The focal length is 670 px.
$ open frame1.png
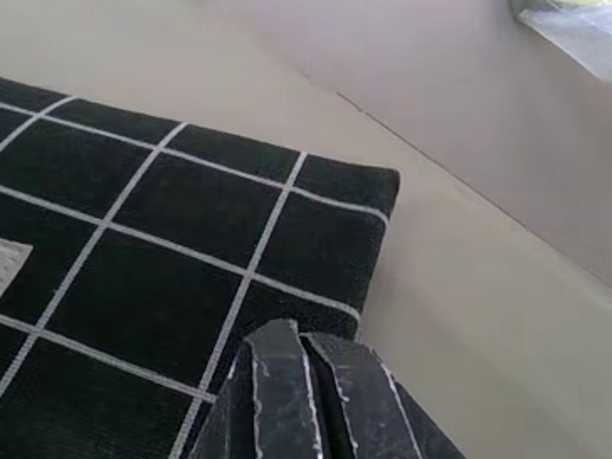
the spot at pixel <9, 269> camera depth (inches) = 6
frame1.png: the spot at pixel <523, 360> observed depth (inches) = 7
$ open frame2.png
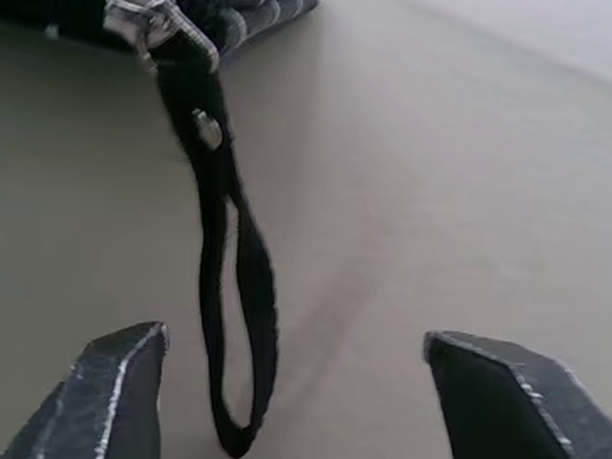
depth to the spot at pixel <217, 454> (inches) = 4
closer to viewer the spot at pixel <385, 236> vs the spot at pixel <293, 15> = spot at pixel <385, 236>
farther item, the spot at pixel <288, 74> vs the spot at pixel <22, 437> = spot at pixel <288, 74>
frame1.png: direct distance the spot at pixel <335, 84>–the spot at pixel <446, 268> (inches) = 4
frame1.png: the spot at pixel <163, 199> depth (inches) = 7
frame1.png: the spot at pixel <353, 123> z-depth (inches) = 9
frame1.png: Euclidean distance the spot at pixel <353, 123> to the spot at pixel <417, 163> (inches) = 1
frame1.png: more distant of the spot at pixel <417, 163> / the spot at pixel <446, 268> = spot at pixel <417, 163>
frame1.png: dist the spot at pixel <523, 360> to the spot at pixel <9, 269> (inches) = 5
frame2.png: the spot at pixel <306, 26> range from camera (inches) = 8
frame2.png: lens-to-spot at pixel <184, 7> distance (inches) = 4
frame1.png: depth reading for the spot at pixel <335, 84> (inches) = 10
